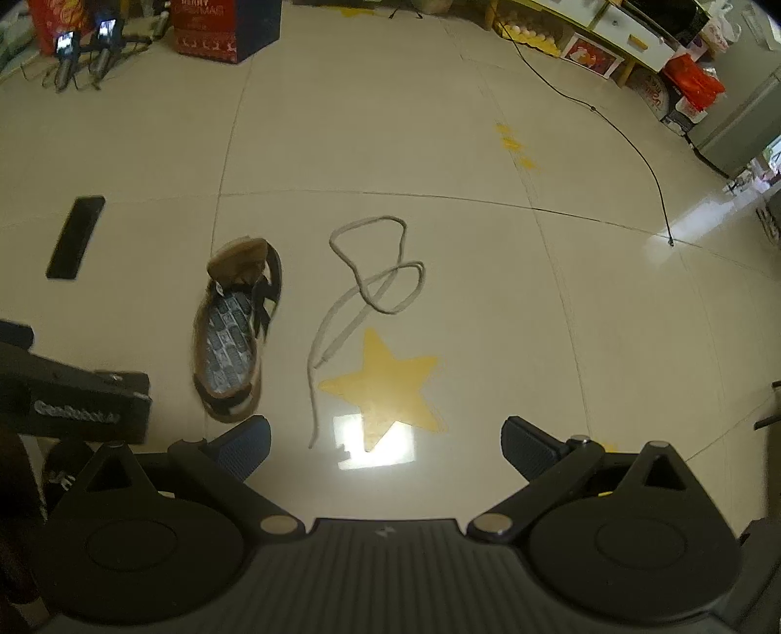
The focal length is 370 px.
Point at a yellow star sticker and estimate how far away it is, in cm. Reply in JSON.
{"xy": [386, 390], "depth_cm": 51.2}
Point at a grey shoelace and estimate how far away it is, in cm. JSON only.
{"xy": [361, 285], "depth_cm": 55.2}
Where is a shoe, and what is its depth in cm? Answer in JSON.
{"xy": [237, 309], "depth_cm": 44.9}
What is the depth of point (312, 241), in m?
0.558
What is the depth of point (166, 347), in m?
0.453
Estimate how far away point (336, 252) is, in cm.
56.1
